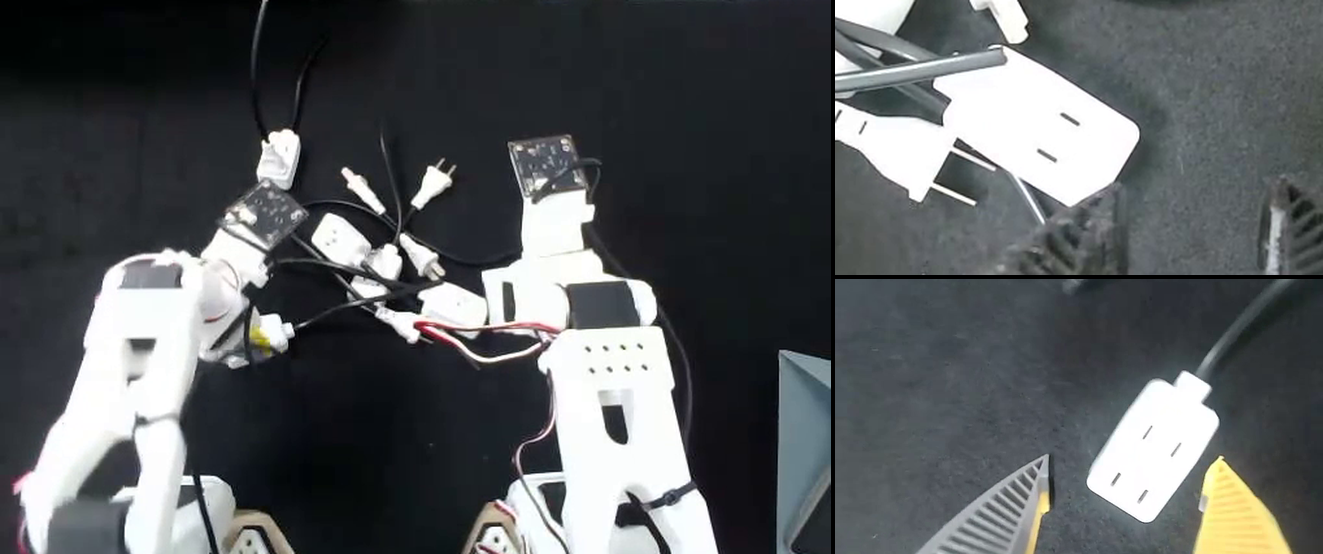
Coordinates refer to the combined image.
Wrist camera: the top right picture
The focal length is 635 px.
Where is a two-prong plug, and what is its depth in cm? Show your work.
Position in the image: (886, 145)
Edge pixels: (880, 173), (918, 118)
Apparent size = √((918 − 880)² + (173 − 118)²) = 67 px
Physical size ≈ 1.9 cm
Depth = focal length × physical size ÷ apparent size = 635 × 1.9 ÷ 67 = 18.0 cm
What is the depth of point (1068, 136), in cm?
17.7
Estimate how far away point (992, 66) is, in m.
0.172
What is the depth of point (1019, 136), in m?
0.176
